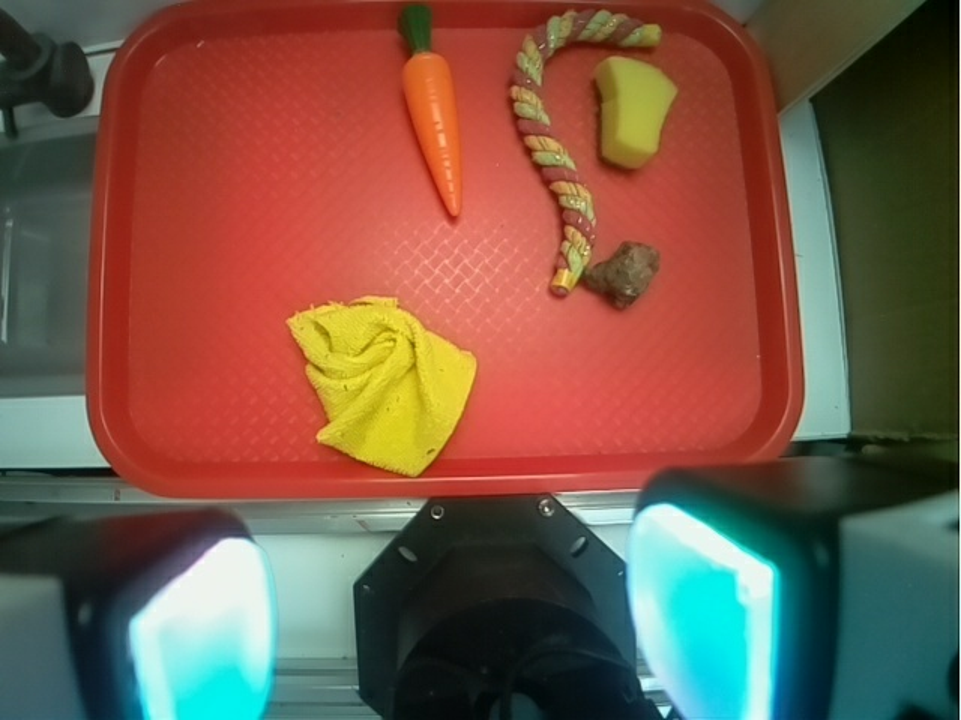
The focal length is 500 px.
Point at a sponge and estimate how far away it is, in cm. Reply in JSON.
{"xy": [631, 113], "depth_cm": 26.9}
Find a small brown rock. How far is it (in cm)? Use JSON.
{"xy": [626, 270], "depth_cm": 26.9}
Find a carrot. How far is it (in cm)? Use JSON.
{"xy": [433, 110], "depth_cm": 27.8}
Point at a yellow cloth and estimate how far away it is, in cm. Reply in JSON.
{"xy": [383, 383], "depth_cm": 25.9}
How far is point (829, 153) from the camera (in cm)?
30.4
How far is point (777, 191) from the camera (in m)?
0.285
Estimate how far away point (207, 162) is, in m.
0.288
